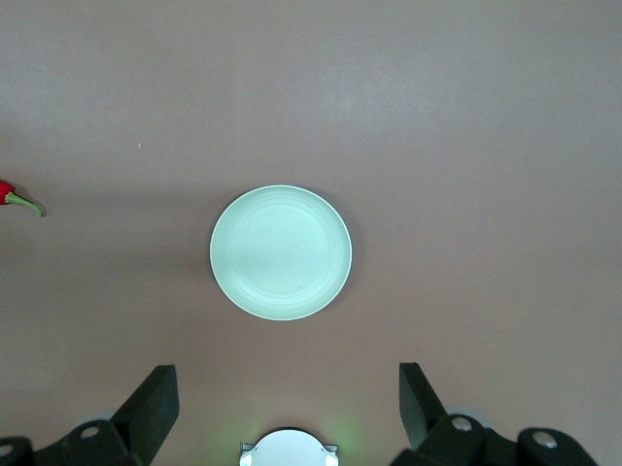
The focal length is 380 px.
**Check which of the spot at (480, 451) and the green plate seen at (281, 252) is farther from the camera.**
green plate seen at (281, 252)

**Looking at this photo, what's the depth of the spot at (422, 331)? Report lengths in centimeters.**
65.6

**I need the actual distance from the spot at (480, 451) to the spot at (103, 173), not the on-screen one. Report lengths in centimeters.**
63.2

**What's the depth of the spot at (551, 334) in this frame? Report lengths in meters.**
0.660

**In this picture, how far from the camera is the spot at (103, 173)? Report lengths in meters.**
0.584

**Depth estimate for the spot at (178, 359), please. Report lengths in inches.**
26.1

